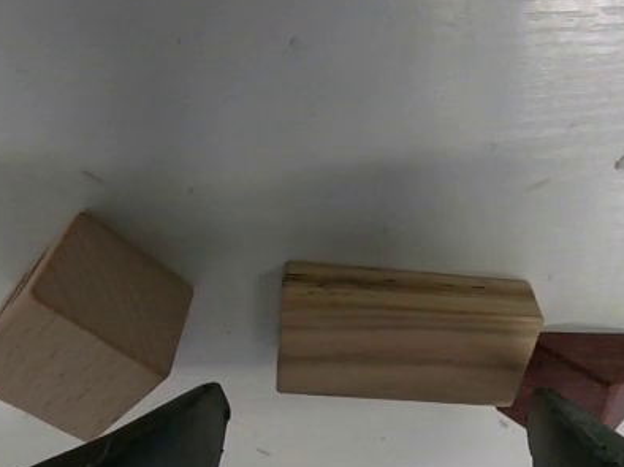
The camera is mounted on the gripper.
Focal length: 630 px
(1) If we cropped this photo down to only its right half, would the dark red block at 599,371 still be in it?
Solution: yes
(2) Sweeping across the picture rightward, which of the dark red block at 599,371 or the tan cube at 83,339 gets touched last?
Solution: the dark red block
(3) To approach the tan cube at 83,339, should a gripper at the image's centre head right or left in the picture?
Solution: left
